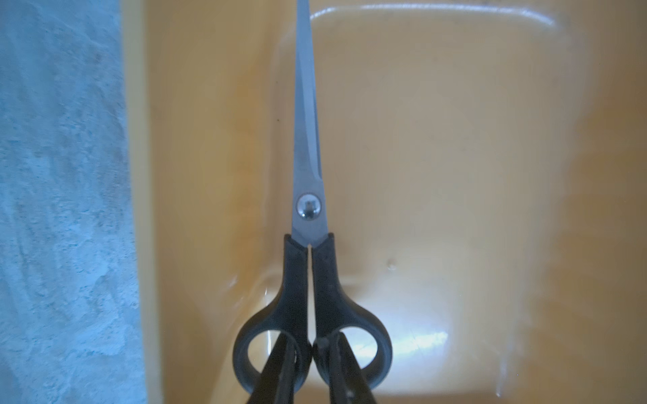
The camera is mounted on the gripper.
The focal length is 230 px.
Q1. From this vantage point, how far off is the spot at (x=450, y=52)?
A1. 10 cm

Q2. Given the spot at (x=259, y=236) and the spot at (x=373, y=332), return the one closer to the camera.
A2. The spot at (x=373, y=332)

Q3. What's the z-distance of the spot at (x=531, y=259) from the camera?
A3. 11 cm

